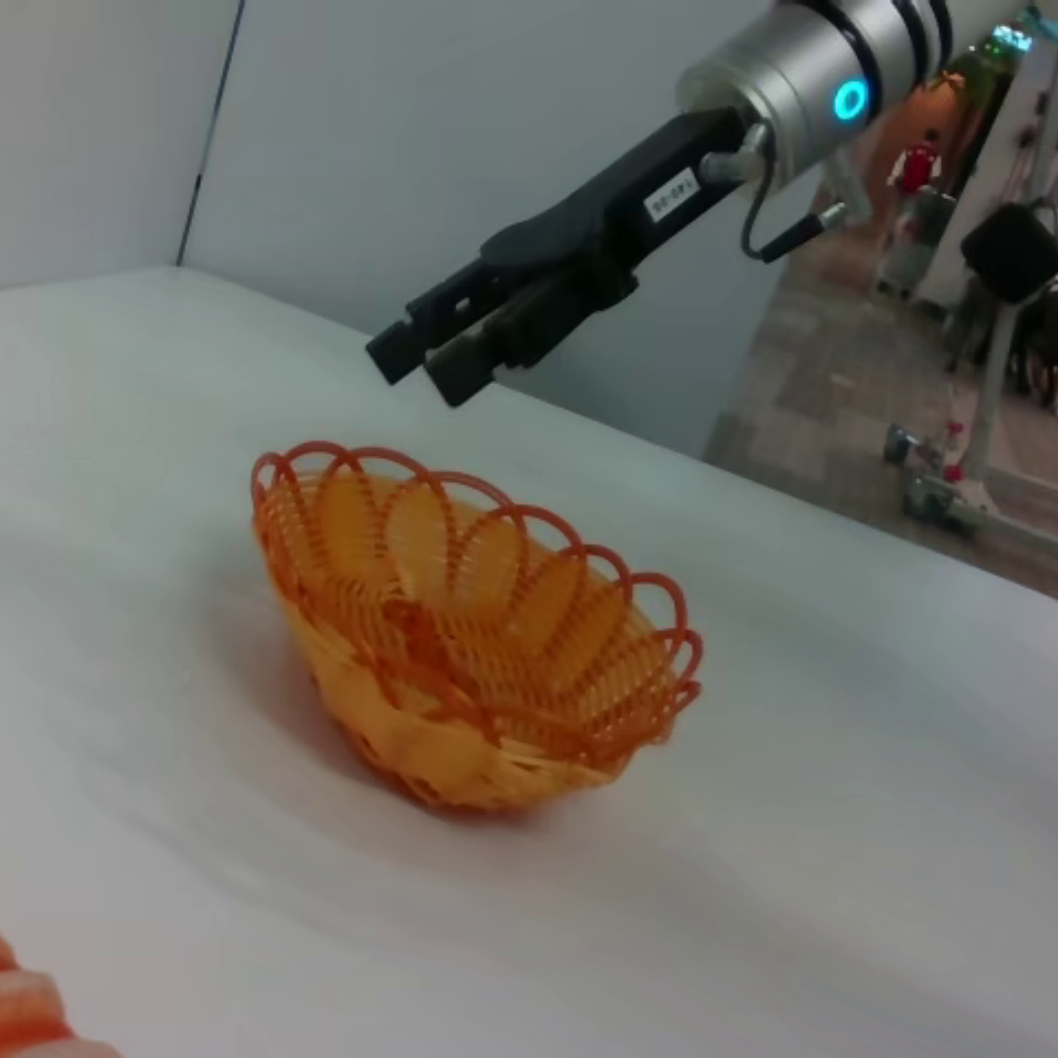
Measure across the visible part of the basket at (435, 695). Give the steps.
Real span ~ 13.0 cm
Edge pixels: (254, 525), (642, 745)
Span in the image = sqrt((642 - 254)**2 + (745 - 525)**2) = 446 px
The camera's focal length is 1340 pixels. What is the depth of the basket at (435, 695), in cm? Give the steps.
Depth = focal length * real span / span in the image = 1340 * 13.0 / 446 = 39.1 cm
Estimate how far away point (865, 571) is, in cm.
68.7
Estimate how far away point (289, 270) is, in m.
0.861
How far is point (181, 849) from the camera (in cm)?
32.1
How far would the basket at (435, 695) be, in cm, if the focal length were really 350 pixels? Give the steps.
Depth = focal length * real span / span in the image = 350 * 13.0 / 446 = 10.2 cm
